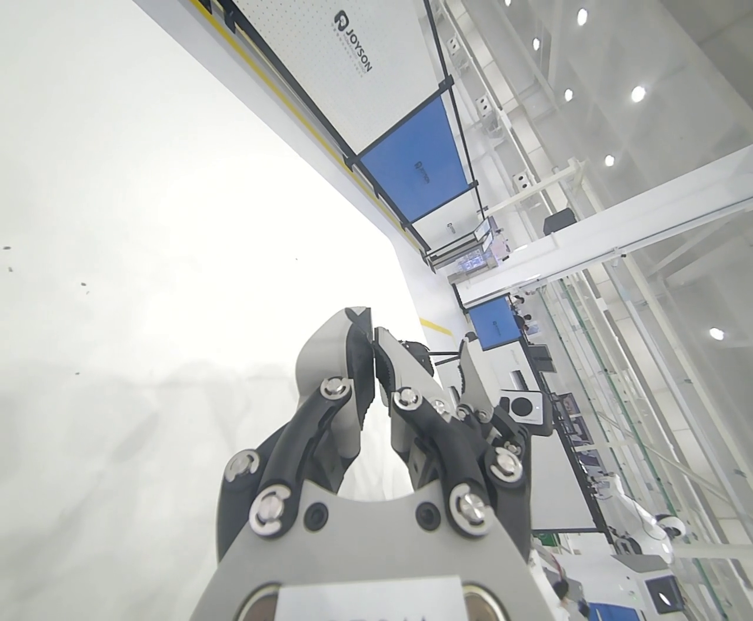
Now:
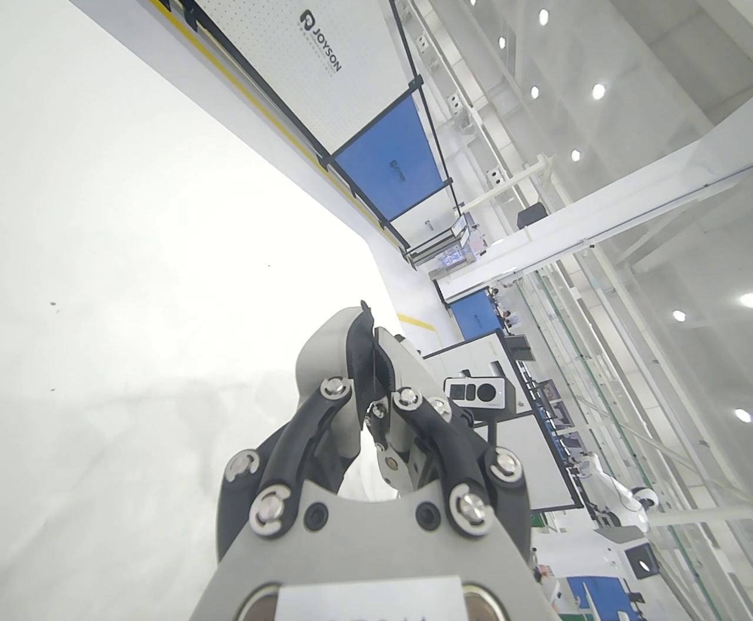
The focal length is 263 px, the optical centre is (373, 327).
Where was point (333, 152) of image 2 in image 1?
[359, 153]
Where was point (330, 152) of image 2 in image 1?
[356, 152]
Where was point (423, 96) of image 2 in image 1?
[452, 97]
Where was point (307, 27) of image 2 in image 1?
[340, 27]
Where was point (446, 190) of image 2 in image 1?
[471, 193]
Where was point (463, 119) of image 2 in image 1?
[492, 122]
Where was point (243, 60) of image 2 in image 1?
[276, 60]
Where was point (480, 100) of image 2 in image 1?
[510, 102]
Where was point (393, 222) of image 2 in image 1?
[414, 224]
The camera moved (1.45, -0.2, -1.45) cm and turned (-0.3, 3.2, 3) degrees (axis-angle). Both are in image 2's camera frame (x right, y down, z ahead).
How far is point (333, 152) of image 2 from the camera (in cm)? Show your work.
In image 1: (359, 153)
Lens distortion: small
With the camera's turn undone = (359, 153) rotated by (0.3, -3.2, -3) degrees = (335, 151)
Parallax in x = 335 - 333 = 2 px, too small to triangulate
Depth by eye ~ 233.2 cm
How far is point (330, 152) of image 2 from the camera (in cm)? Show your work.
In image 1: (356, 152)
Lens distortion: small
With the camera's turn undone = (356, 152) rotated by (0.3, -3.2, -3) degrees = (332, 150)
Parallax in x = 332 - 330 = 2 px, too small to triangulate
Depth by eye ~ 231.6 cm
